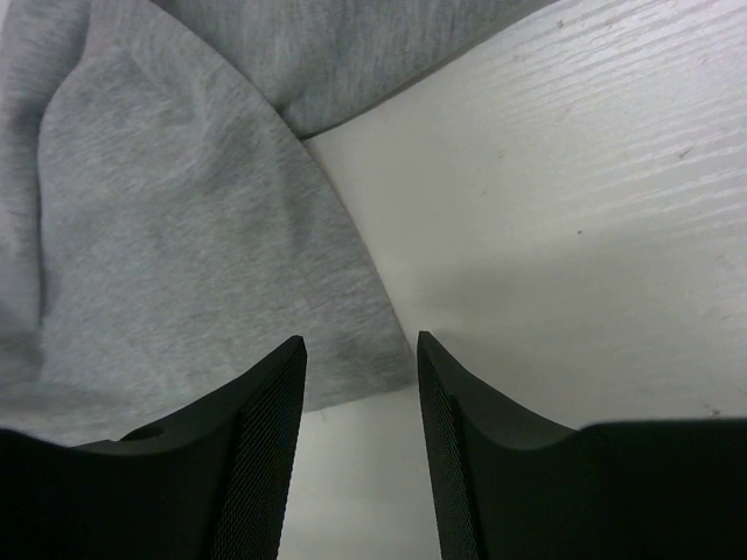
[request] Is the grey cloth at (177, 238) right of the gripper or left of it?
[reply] Confirmed: left.
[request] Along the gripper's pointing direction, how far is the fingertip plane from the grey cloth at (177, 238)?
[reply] 6.8 centimeters along the approach axis.
